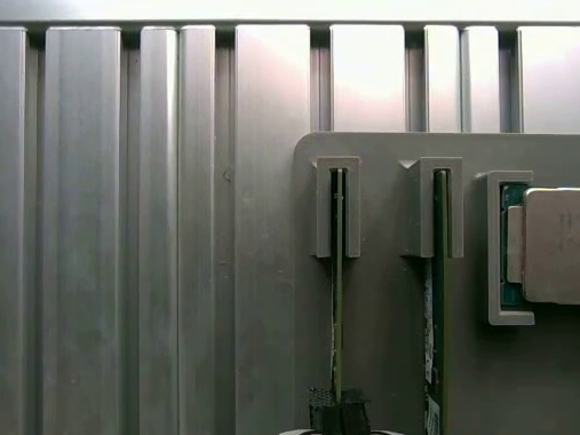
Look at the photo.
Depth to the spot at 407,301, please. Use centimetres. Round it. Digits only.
18
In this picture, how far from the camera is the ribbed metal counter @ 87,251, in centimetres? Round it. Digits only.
19
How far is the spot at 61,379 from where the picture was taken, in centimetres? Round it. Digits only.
19
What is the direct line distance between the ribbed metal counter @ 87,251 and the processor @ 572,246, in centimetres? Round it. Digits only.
19
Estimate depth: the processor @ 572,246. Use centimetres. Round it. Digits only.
16
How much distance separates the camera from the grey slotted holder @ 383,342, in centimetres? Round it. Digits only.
17
